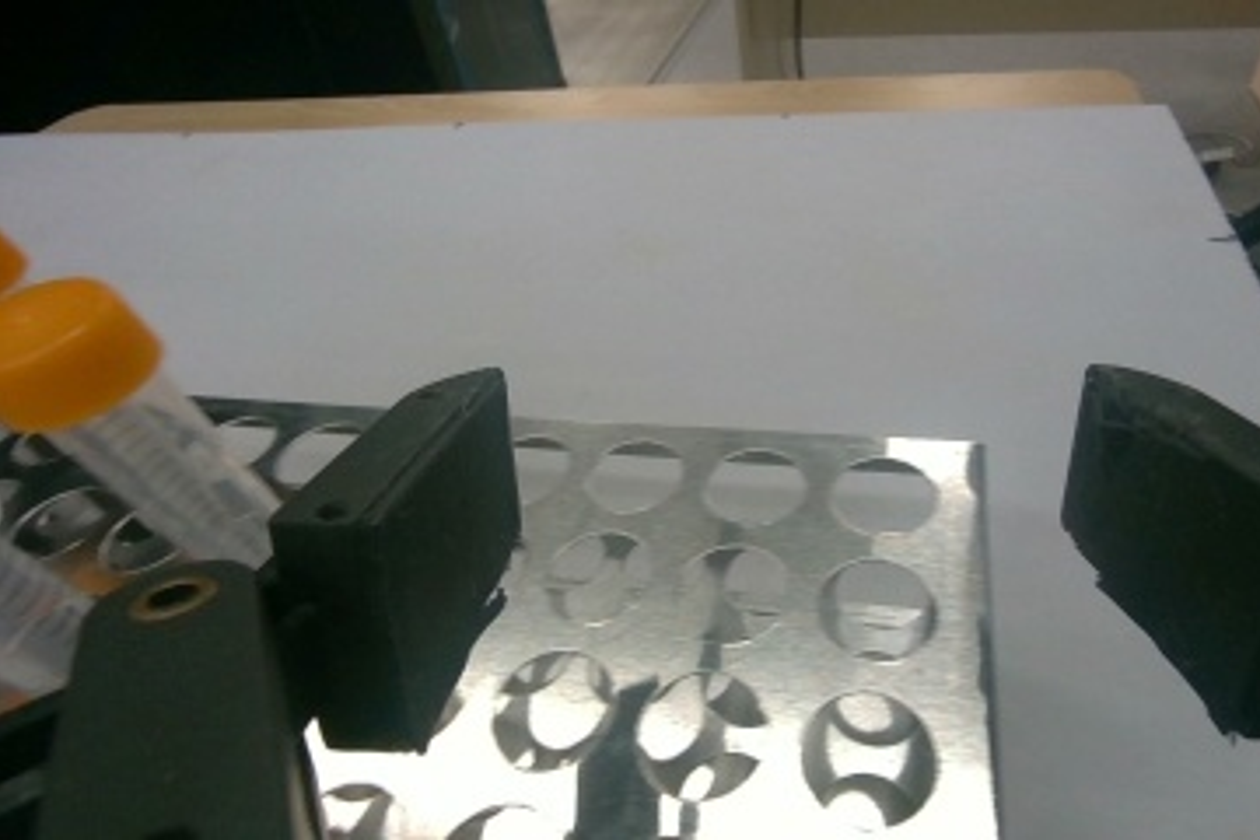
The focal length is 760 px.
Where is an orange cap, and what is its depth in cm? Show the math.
Location: (75, 344)
Edges: (78, 278), (78, 421)
Apparent span = 421 - 278 = 143 px
Physical span: about 2.0 cm
Distance = focal length * physical span / apparent span = 760 * 2.0 / 143 = 10.6 cm
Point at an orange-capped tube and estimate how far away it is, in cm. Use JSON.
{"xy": [85, 393], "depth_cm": 10.5}
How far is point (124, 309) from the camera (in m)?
0.108
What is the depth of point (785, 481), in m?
0.145
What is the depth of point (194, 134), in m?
0.499
